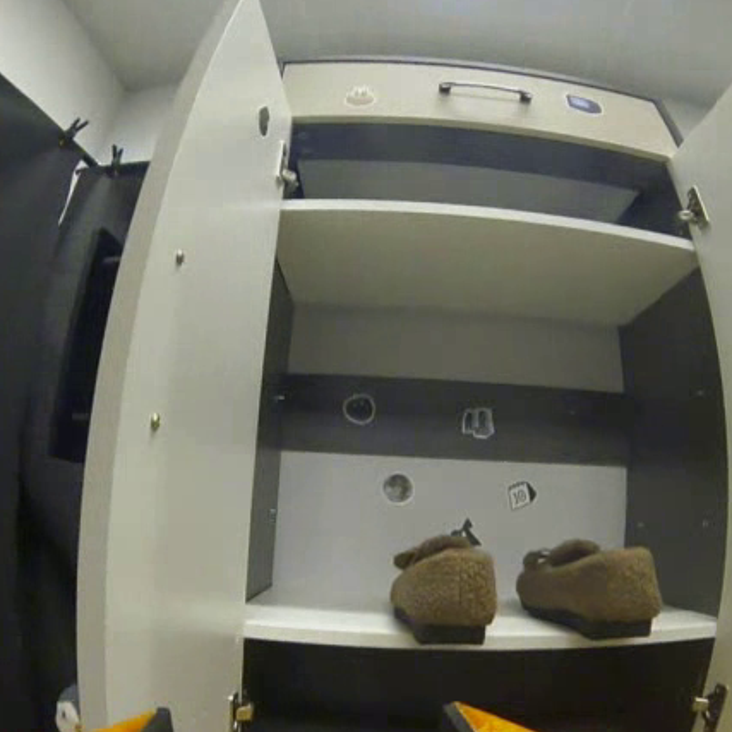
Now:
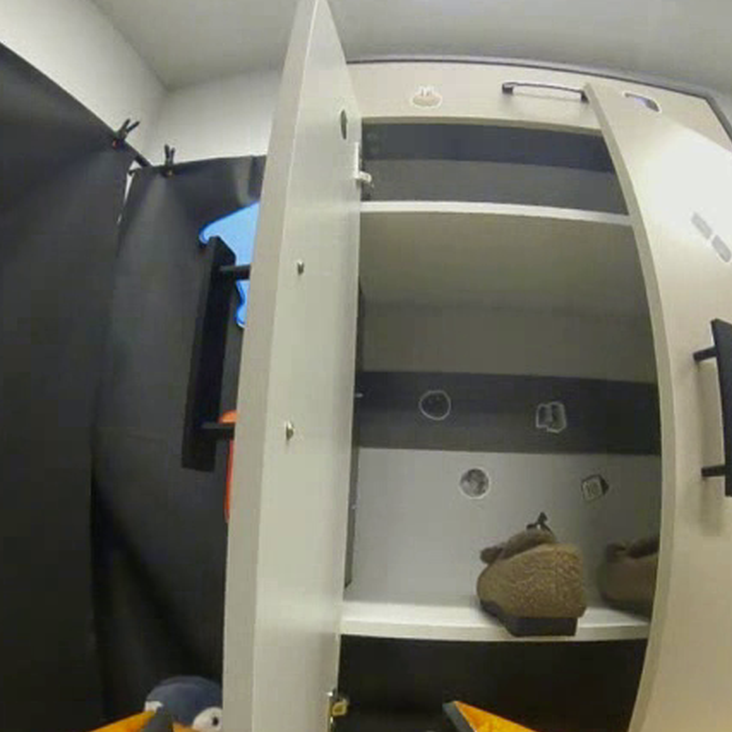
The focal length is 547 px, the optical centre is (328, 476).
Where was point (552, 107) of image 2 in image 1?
[489, 107]
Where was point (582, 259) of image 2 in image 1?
[514, 262]
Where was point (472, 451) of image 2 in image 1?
[396, 456]
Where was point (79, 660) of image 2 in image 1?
[6, 662]
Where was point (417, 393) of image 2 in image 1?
[342, 397]
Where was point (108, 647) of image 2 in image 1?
[35, 647]
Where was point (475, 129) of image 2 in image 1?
[414, 129]
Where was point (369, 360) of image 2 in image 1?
[296, 363]
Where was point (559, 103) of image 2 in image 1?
[496, 104]
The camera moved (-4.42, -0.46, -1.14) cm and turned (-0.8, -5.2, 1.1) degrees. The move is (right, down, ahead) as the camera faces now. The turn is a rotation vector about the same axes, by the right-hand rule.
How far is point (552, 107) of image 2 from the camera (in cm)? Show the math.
Same point in image 1: (489, 107)
Lens distortion: too large to triangulate
Estimated depth ≈ 50.6 cm
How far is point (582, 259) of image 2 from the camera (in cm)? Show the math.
Same point in image 1: (514, 262)
Lens distortion: too large to triangulate
Estimated depth ≈ 57.4 cm
